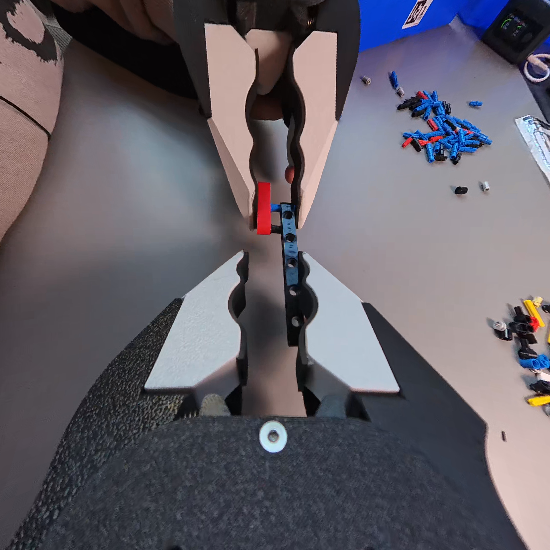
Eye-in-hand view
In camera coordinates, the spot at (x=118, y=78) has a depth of 21.0 cm.
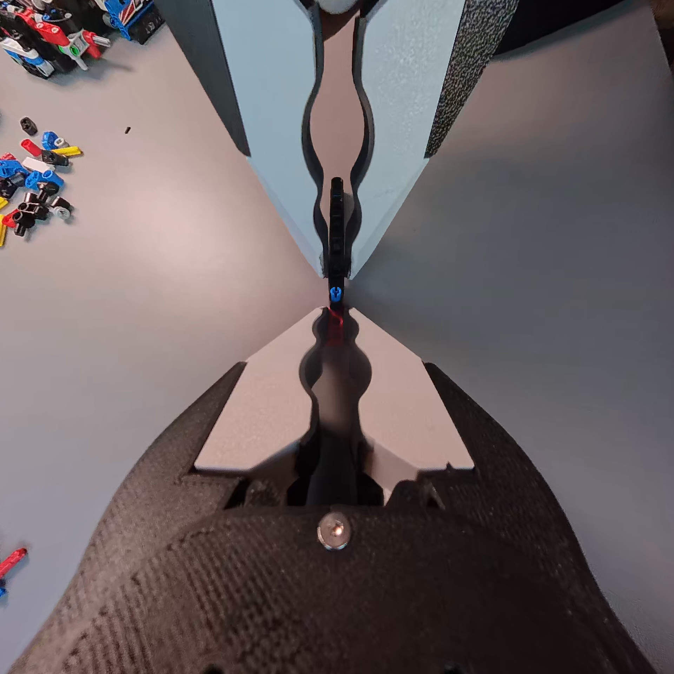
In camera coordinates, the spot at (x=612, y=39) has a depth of 19.5 cm.
